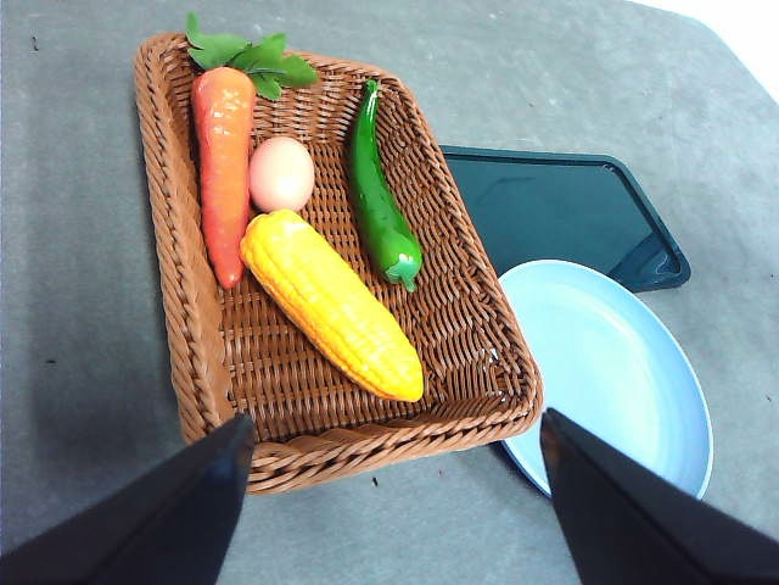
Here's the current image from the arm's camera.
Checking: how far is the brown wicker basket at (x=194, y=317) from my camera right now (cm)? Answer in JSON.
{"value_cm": 26.0}
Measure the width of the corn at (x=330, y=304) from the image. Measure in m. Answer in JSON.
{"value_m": 0.044}
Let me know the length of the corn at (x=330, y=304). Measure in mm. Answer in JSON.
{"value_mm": 140}
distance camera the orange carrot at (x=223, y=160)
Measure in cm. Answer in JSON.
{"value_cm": 33.8}
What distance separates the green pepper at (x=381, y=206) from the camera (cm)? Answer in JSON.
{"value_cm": 38.6}
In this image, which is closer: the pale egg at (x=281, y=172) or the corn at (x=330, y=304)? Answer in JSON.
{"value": "corn"}
